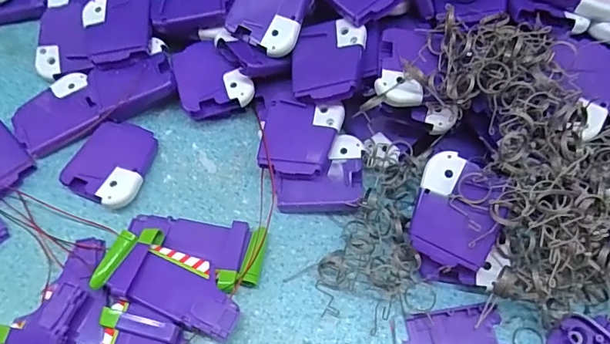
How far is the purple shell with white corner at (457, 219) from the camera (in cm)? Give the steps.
Edges: (471, 161), (444, 265)
Physical size ≈ 6.3 cm
Size in the image = √((471 − 444)² + (265 − 161)²) = 107 px
Focal length ≈ 470 px
Depth = focal length × physical size / size in the image = 470 × 6.3 / 107 = 27.7 cm
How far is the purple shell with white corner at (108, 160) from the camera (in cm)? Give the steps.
Edges: (129, 123), (92, 201)
Physical size ≈ 6.0 cm
Size in the image = √((129 − 92)² + (201 − 123)²) = 86 px
Depth = focal length × physical size / size in the image = 470 × 6.0 / 86 = 32.8 cm
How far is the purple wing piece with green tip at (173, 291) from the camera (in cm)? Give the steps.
Edges: (103, 256), (239, 313)
Physical size ≈ 8.9 cm
Size in the image = √((239 − 103)² + (313 − 256)²) = 147 px
Depth = focal length × physical size / size in the image = 470 × 8.9 / 147 = 28.5 cm
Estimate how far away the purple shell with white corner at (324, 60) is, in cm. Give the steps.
Edges: (329, 21), (329, 101)
Physical size ≈ 5.6 cm
Size in the image = 101 − 21 = 80 px
Depth = focal length × physical size / size in the image = 470 × 5.6 / 80 = 32.9 cm
